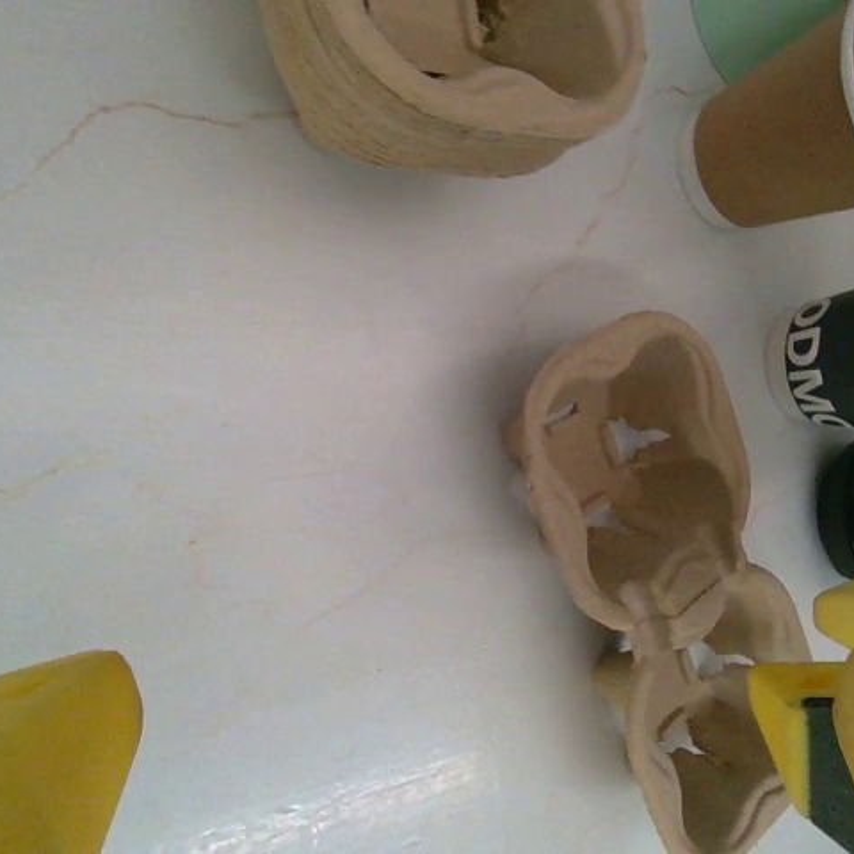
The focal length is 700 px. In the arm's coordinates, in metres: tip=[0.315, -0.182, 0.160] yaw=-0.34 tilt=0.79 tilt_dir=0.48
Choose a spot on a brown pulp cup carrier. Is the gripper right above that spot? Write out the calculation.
Brown pulp cup carrier: at (459, 88)
Spot straight below the gripper: (218, 583)
Gap right in the image ≈ 0.030 m
Gap up in the image ≈ 0.121 m
Image right, in the arm's axes = (cos(yaw), sin(yaw)) = (cos(-0.34), sin(-0.34)) = (0.943, -0.333)
Image up, in the arm's axes = (-sin(yaw), cos(yaw)) = (0.333, 0.943)
Move = gap right · image right + gap up · image up = 0.030 · (0.943, -0.333) + 0.121 · (0.333, 0.943) = (0.069, 0.104) m
Target = tip + move = (0.315, -0.182) + (0.069, 0.104) = (0.384, -0.078) m
Distance to move = √(0.069² + 0.104²) = 0.125 m
Lined up (within 0.02 m)? 0.125 ≥ 0.02, so no
